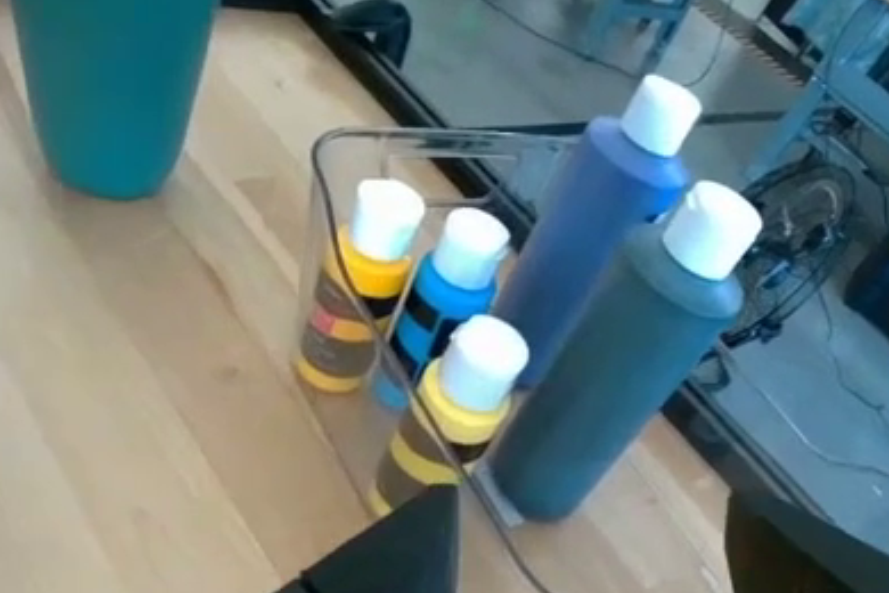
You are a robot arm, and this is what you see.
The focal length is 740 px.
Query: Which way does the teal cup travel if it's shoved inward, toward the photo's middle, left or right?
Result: right
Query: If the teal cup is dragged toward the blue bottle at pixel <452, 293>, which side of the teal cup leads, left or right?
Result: right
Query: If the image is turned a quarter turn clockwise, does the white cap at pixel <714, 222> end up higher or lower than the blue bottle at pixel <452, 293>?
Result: lower
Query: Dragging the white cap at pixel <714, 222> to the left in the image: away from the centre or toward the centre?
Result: toward the centre
